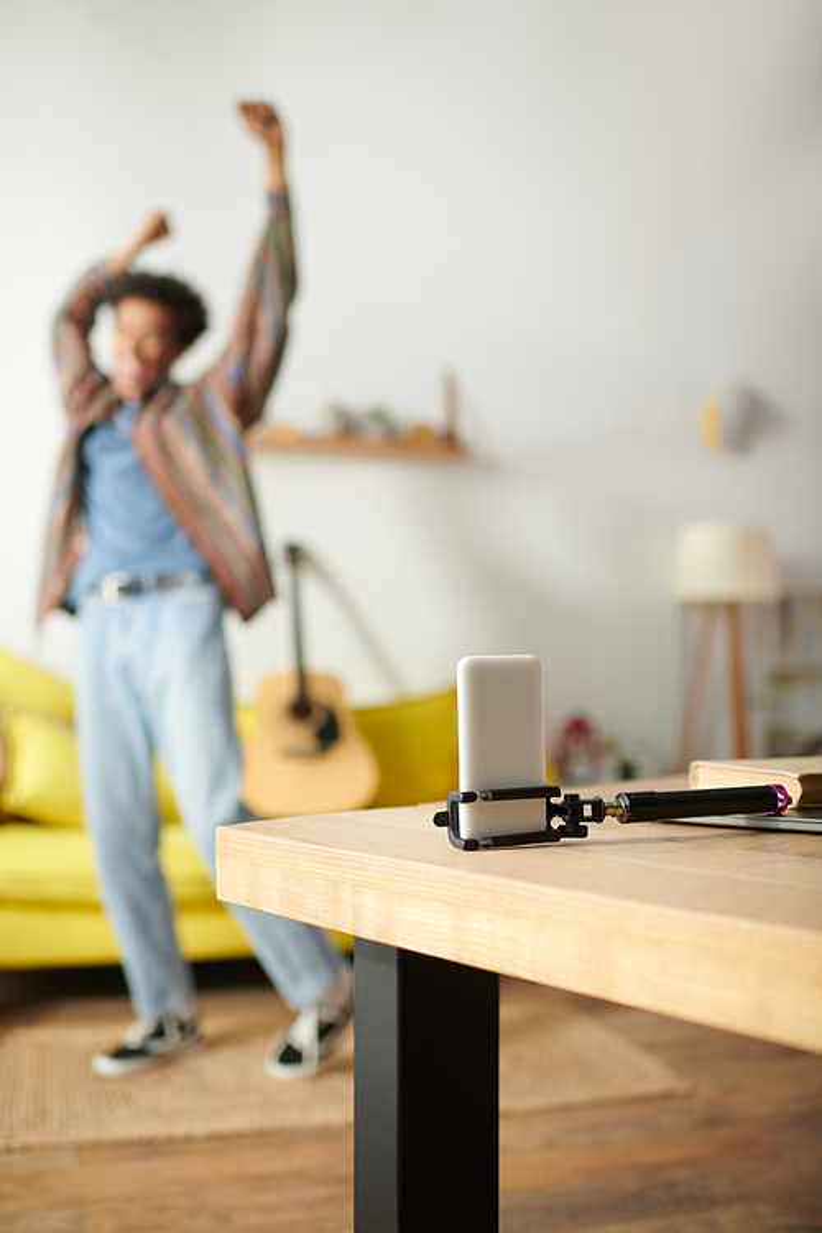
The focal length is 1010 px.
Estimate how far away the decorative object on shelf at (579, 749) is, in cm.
311.1
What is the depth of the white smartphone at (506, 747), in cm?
55.2
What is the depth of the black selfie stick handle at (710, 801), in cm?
60.4
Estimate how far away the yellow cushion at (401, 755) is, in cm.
248.4
